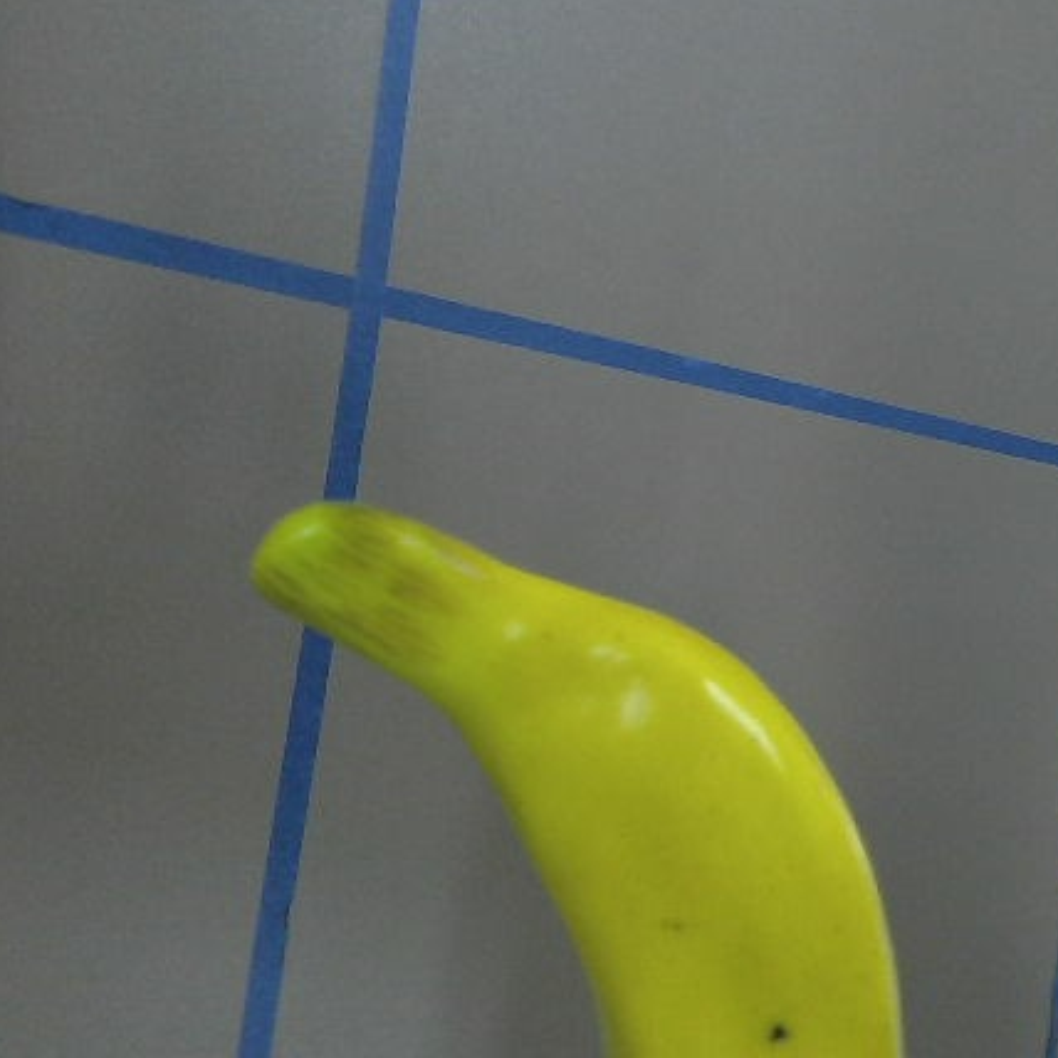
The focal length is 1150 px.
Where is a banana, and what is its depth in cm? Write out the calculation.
Position in the image: (678, 812)
Opposite edges: (523, 837), (748, 668)
Size in the image = √((748 - 523)² + (837 - 668)²) = 281 px
Physical size ≈ 3.4 cm
Depth = focal length × physical size / size in the image = 1150 × 3.4 / 281 = 13.9 cm
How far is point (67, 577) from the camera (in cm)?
31.4
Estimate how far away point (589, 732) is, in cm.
13.2
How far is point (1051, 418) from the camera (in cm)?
55.2
